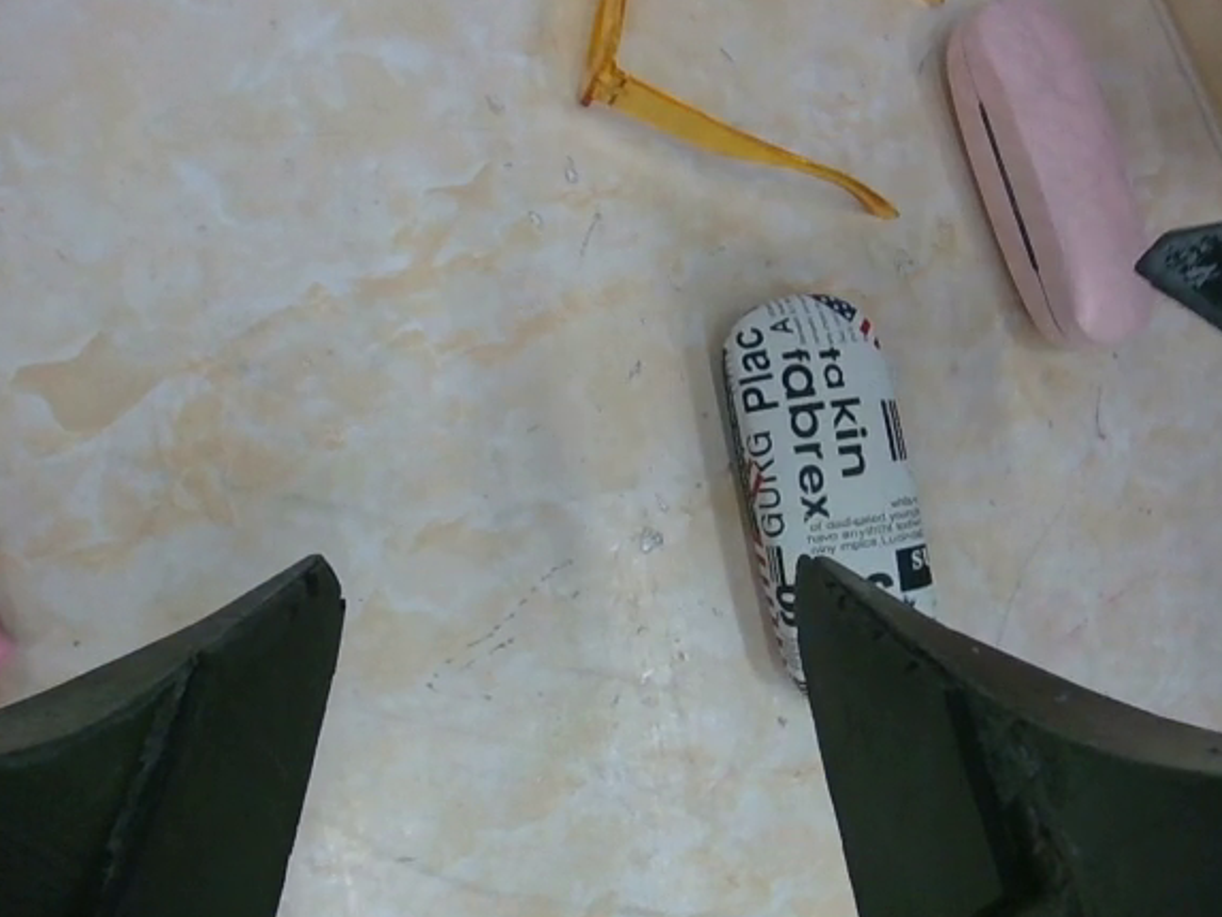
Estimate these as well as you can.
Question: Check the length of the pink case at x=1037, y=131. (in centimetres) Leave out the unit.
Answer: 15.3

Question: With the gripper opened to 10 cm, will the pink case at x=1037, y=131 fit between the fingers? Reply YES or NO.
Answer: YES.

Question: Find the depth of the pink case at x=1037, y=131. (in centimetres) Leave out the unit.
Answer: 34.4

